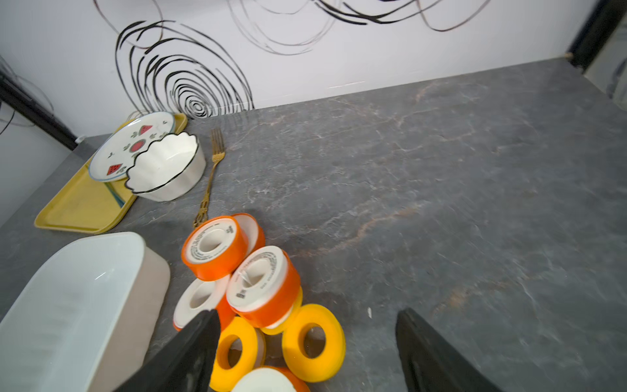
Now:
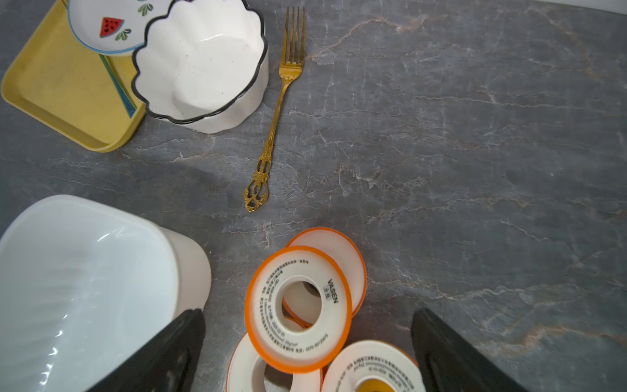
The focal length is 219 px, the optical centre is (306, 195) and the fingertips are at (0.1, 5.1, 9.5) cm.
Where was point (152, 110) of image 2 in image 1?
[135, 191]
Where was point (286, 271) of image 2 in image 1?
[206, 231]
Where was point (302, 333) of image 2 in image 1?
[212, 250]
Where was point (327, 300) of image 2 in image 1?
[227, 233]
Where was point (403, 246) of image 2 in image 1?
[286, 214]
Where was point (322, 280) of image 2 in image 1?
[226, 227]
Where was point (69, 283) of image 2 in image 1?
[66, 316]
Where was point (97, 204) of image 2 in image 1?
[100, 235]
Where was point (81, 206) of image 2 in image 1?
[91, 240]
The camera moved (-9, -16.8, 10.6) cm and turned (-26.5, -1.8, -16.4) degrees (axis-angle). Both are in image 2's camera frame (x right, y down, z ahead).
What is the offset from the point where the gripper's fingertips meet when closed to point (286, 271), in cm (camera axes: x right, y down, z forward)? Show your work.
Same point in image 1: (206, 231)
Lens distortion: small
With the camera's turn undone = (206, 231) rotated by (26.5, 1.8, 16.4) degrees = (217, 98)
Disparity in y = 98 − 271 = -173 px
Pixels from centre = 98 − 195 = -97 px
Depth = (focal length × move down − pixels from centre × move ahead) ÷ disparity = (219 × (-16.8) − (-97) × 10.6) ÷ (-173) = (-3679.2 − (-1028.2)) ÷ (-173) = -2651 ÷ (-173) = 15.3 cm
Right of the camera ≈ -1.4 cm
Down from the camera ≈ 4.9 cm
Offset = (right, down, depth) − fingertips = (-1.4, 4.9, 15.3) − (0.1, 5.1, 9.5) = (-1.5, -0.2, 5.8) cm
Between the fingers? no
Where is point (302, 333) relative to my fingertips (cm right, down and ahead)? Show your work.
Same point in image 1: (212, 250)
Lens distortion: small
With the camera's turn undone = (212, 250) rotated by (26.5, 1.8, 16.4) degrees = (221, 120)
Disparity in y = 120 − 333 = -213 px
Pixels from centre = 120 − 195 = -75 px
Depth = (focal length × move down − pixels from centre × move ahead) ÷ disparity = (219 × (-16.8) − (-75) × 10.6) ÷ (-213) = (-3679.2 − (-795)) ÷ (-213) = -2884.2 ÷ (-213) = 13.5 cm
Right of the camera ≈ -0.3 cm
Down from the camera ≈ 8.0 cm
Offset = (right, down, depth) − fingertips = (-0.3, 8.0, 13.5) − (0.1, 5.1, 9.5) = (-0.4, 2.9, 4.0) cm
Between the fingers? no
